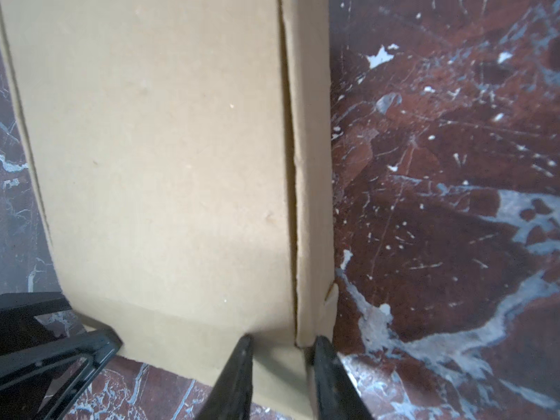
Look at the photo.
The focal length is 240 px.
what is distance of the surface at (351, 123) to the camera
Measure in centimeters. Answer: 12.8
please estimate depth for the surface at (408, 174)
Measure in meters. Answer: 0.117
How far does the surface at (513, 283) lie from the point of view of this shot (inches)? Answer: 3.9
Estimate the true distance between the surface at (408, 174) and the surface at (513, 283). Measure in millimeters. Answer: 60
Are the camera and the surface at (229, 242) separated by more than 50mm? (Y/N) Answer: Y
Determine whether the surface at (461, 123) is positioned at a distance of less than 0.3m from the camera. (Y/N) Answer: Y
